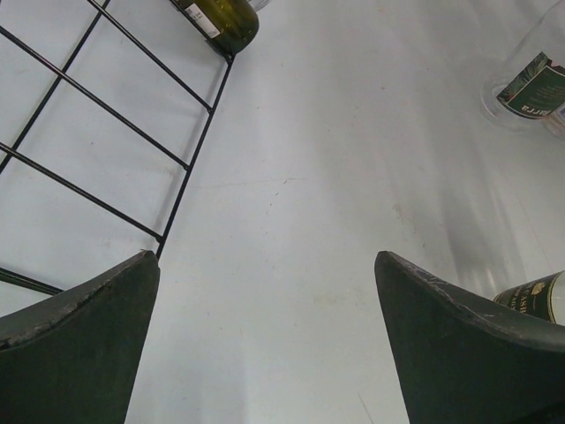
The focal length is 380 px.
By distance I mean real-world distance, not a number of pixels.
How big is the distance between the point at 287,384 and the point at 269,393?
0.060 ft

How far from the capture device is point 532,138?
53.8 cm

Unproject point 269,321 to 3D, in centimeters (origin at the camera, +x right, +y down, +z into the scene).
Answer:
(-1.3, 10.9, 38.0)

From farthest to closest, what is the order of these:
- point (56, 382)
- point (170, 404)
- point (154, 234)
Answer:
1. point (154, 234)
2. point (170, 404)
3. point (56, 382)

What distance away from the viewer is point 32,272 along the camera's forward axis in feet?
1.190

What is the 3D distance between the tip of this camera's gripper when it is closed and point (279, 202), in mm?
289

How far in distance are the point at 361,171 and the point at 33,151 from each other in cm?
38.4

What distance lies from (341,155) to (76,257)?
1.053 feet

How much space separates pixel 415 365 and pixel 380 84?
0.494 meters

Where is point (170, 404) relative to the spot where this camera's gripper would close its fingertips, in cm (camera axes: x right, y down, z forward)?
(-9.3, 15.5, 18.7)

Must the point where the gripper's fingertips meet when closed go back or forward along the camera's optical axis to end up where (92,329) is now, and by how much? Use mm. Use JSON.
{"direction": "back", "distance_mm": 56}

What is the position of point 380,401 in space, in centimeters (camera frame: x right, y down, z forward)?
(9.4, 18.1, 36.5)

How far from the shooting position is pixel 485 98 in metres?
0.538

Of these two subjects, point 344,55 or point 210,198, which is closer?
point 210,198

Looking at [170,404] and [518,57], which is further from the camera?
[518,57]

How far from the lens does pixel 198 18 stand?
0.448m

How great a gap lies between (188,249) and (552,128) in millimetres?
525

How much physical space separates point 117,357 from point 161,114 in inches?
15.87

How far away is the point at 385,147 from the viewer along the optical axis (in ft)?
1.617

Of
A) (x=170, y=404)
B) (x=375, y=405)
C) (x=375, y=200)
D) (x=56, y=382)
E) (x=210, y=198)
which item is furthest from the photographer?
(x=375, y=200)

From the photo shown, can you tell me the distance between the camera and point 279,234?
42.1cm

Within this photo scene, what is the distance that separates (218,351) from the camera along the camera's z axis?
0.360m

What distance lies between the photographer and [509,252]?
0.455 m

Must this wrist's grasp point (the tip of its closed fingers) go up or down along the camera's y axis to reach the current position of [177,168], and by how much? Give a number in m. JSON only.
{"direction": "up", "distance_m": 0.069}

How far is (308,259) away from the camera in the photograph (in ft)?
1.355

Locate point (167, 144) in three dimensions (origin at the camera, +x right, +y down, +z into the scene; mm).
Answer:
(-138, -80, 447)
